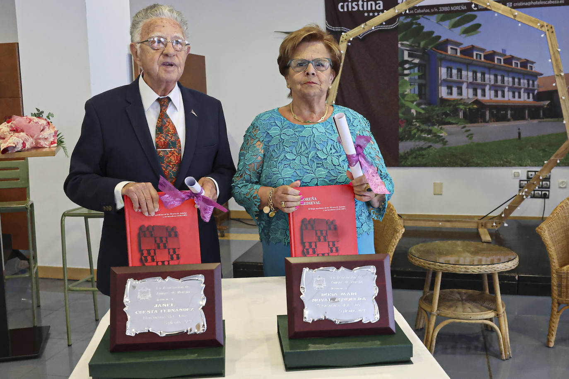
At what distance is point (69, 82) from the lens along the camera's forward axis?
4.24 m

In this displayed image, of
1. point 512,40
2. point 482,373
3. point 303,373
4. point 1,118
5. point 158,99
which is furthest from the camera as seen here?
point 512,40

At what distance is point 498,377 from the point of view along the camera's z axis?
2668 mm

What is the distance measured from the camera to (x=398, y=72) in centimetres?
630

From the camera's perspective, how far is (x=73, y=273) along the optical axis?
4.45 metres

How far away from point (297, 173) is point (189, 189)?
0.40 m

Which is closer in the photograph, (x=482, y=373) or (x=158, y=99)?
(x=158, y=99)

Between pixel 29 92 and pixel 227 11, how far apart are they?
3.29m

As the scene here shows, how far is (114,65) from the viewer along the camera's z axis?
4430mm

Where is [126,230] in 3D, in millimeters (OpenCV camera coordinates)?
(-398, 103, 1228)

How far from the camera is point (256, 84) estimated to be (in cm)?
686

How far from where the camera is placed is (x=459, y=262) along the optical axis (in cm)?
282

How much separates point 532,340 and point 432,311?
81 cm

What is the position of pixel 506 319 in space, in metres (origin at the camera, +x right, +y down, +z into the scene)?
(1.39, 0.81, 3.04)

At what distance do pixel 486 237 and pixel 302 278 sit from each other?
12.8 feet

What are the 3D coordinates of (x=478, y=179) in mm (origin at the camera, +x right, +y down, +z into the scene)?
(2490, -131, 6258)

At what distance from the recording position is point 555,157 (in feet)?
13.9

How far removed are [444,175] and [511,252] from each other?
3.49 metres

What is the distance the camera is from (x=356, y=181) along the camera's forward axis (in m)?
1.34

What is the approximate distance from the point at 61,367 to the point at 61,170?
6.46 ft

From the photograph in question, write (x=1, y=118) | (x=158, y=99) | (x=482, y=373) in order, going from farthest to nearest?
(x=1, y=118)
(x=482, y=373)
(x=158, y=99)

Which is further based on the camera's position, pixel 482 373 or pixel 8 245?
pixel 8 245

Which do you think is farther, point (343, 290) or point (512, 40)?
point (512, 40)
